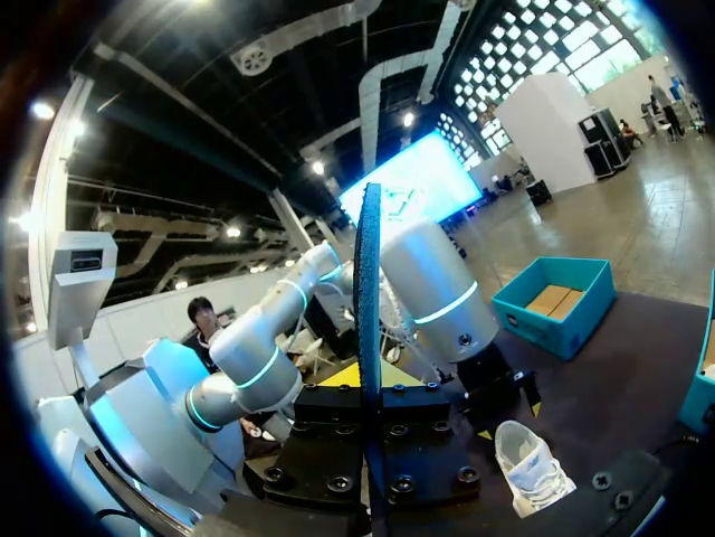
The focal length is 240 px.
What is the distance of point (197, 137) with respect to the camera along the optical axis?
311.7 centimetres

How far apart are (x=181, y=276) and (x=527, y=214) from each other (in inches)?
326.77

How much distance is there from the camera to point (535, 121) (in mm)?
3391

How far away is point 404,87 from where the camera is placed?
4906 millimetres

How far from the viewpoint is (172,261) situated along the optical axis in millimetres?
4155

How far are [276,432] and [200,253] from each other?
5.667 m

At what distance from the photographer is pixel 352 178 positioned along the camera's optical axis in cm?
722.8

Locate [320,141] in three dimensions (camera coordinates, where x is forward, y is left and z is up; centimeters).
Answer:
(557.4, 144.5, 363.3)

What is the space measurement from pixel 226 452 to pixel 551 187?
663.3cm

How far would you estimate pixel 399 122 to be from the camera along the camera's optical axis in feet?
20.041

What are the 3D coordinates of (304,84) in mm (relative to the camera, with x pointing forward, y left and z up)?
(3513, 1412, 3913)

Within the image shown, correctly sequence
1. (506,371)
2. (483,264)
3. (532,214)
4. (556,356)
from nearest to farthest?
(506,371), (556,356), (483,264), (532,214)

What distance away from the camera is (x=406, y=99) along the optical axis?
5.406 m

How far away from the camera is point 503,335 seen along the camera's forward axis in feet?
2.512

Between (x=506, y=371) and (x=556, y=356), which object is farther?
(x=556, y=356)

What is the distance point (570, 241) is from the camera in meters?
2.249

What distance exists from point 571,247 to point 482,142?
18.376 ft

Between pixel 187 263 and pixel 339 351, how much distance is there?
453.3cm

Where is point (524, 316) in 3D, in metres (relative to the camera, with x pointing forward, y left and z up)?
(0.594, -0.453, -0.123)

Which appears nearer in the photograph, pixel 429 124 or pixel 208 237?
pixel 208 237

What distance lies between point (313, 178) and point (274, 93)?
3.496m

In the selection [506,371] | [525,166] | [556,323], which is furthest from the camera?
[525,166]

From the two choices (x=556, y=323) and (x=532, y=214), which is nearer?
(x=556, y=323)
